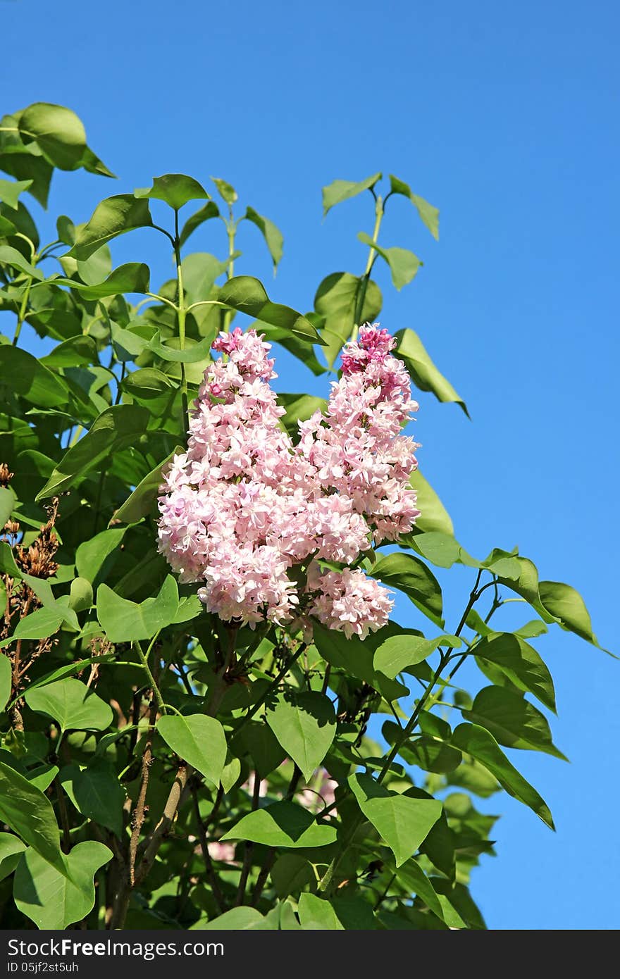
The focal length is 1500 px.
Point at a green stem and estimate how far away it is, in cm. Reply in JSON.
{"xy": [394, 747], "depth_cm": 84.7}
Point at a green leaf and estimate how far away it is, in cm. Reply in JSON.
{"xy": [282, 827], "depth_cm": 82.2}
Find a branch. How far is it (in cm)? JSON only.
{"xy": [207, 853], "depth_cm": 90.7}
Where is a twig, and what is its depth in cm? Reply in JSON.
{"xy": [248, 845], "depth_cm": 91.5}
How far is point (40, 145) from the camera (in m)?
1.073
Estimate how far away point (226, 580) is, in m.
0.776
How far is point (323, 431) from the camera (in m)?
0.827
